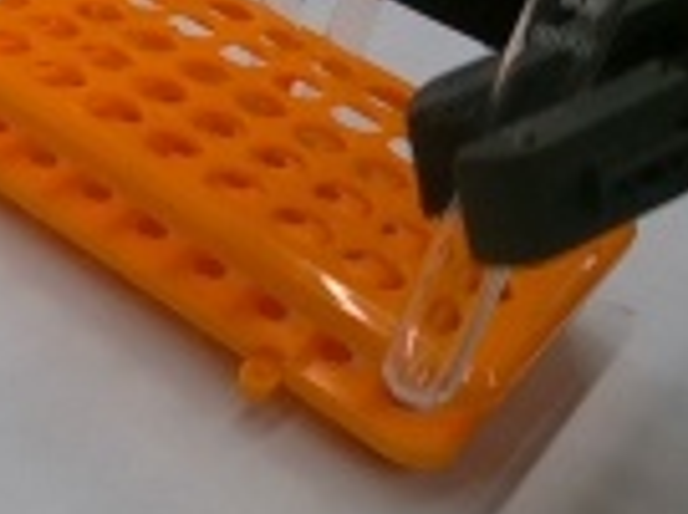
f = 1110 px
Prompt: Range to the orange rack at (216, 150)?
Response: Roughly 314 mm

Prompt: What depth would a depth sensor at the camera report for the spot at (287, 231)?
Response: Roughly 301 mm

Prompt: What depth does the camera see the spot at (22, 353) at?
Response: Roughly 296 mm

